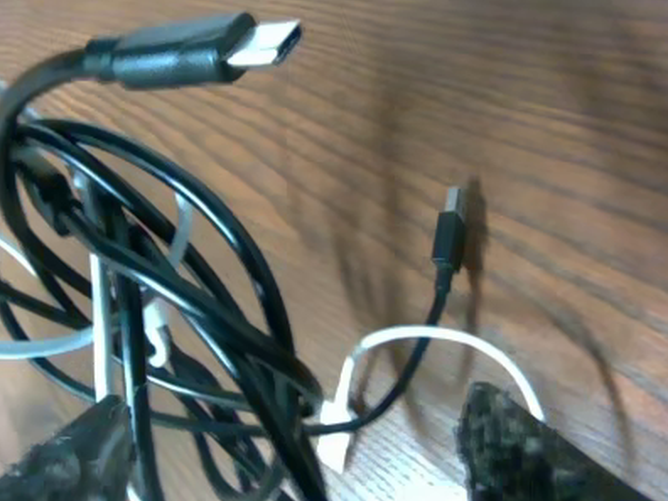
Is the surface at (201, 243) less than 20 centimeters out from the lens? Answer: no
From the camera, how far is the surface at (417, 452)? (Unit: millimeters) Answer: about 221 millimeters
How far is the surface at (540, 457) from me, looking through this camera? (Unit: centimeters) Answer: about 7.6 centimeters
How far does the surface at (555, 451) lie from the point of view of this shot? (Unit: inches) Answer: about 3.1 inches
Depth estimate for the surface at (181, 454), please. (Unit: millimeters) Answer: about 292 millimeters
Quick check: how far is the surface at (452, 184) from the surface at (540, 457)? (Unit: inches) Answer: about 6.8 inches
